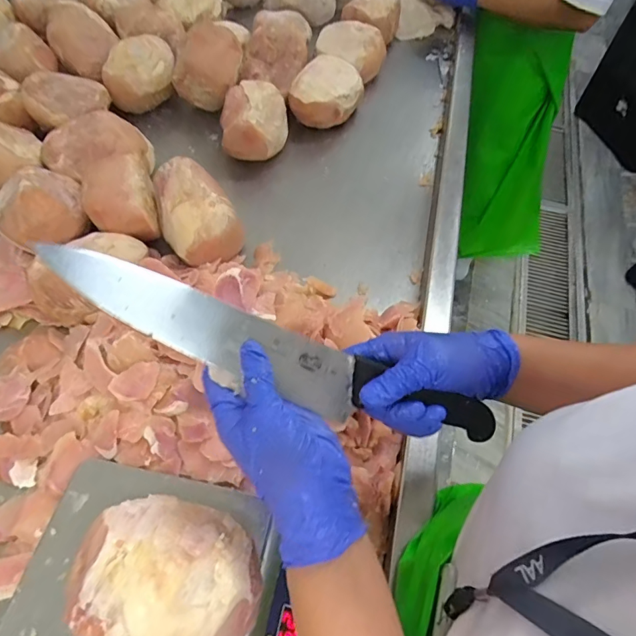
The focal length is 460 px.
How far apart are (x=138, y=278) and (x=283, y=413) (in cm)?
13.3

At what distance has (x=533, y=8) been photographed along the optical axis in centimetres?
88.4

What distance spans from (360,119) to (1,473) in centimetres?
81.1

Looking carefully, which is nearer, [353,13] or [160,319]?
[160,319]

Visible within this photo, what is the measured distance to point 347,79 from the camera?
85.6 centimetres

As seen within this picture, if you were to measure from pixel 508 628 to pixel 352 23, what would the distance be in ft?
3.412

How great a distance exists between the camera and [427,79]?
95.7cm

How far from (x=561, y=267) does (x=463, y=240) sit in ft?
1.874

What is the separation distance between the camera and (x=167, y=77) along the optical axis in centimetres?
85.4

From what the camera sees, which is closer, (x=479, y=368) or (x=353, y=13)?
(x=479, y=368)

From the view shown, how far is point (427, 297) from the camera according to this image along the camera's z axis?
63.5cm

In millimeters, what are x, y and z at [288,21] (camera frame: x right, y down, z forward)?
(-60, -595, 915)

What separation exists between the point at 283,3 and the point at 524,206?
35.13 inches

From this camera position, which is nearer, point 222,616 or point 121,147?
point 222,616

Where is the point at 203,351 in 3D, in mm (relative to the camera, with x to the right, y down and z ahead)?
(-81, 24, 324)

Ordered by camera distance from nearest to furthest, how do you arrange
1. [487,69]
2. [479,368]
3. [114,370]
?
[479,368] < [114,370] < [487,69]

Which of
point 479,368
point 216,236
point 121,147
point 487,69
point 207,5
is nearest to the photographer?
point 479,368

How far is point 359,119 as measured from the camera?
89.8 cm

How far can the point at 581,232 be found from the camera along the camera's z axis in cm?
187.1

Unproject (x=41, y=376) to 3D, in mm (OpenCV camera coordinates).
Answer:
(-335, 71, 553)

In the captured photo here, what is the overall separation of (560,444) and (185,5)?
42.12 inches

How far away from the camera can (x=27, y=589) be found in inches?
14.36

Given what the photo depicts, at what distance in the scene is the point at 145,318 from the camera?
1.022 feet
